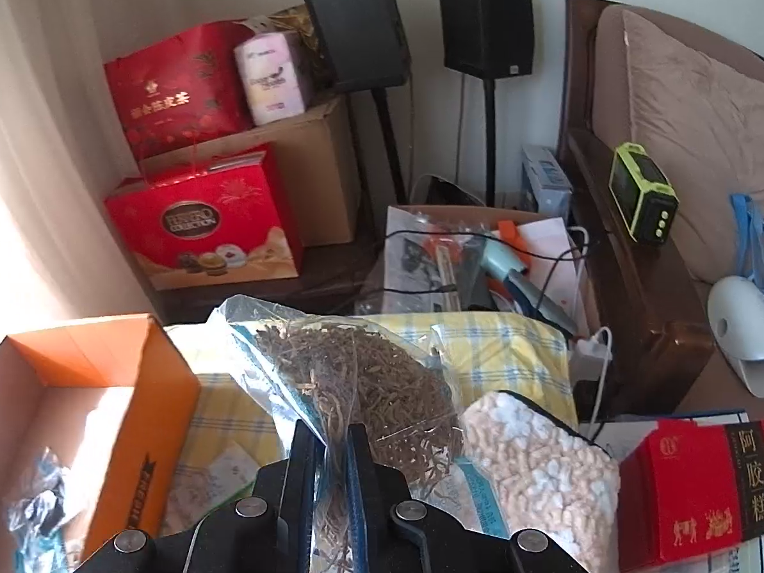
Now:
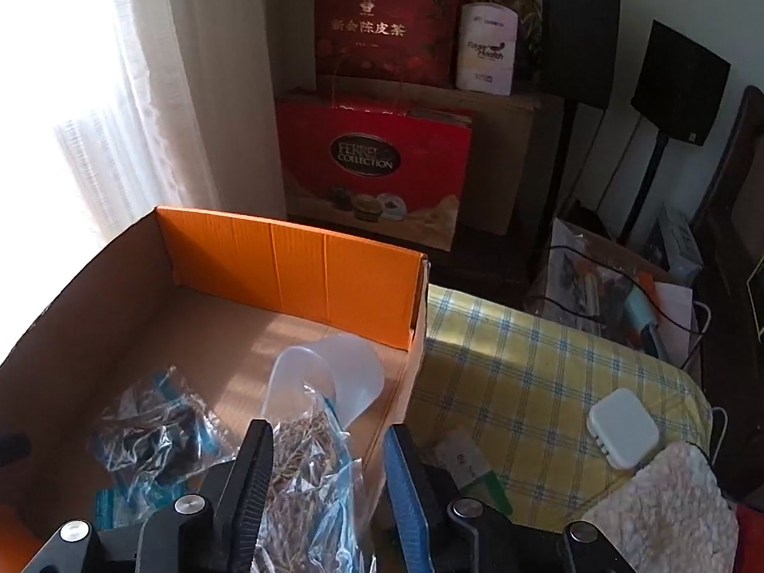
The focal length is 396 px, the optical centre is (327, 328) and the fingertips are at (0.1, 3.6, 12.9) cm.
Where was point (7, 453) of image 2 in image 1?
out of view
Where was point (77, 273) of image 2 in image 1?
out of view
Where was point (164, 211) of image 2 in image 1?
[13, 336]
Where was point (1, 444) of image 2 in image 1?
out of view
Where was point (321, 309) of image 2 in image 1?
[125, 377]
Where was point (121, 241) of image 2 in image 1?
out of view
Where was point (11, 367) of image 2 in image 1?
out of view
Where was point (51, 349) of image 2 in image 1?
out of view
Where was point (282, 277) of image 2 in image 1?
[94, 361]
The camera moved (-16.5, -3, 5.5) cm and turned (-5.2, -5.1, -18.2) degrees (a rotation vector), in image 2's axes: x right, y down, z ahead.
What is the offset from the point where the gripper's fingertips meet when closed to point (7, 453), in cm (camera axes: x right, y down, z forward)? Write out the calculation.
Same point in image 1: out of view, so can't triangulate
Depth by eye ≈ 20.7 cm
Right of the camera ≈ -23.4 cm
Down from the camera ≈ 9.2 cm
Offset = (right, down, depth) - fingertips = (-23.4, 9.2, 20.7) - (0.1, 3.6, 12.9) = (-23.5, 5.6, 7.8) cm
If I closed now, would that point be between the fingertips? no
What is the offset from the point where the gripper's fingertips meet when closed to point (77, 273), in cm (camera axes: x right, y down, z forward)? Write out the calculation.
Same point in image 1: out of view, so can't triangulate
Depth by eye ≈ 26.4 cm
Right of the camera ≈ -19.7 cm
Down from the camera ≈ -4.3 cm
Offset = (right, down, depth) - fingertips = (-19.7, -4.3, 26.4) - (0.1, 3.6, 12.9) = (-19.8, -7.9, 13.5) cm
If I closed now, would that point be between the fingertips? no
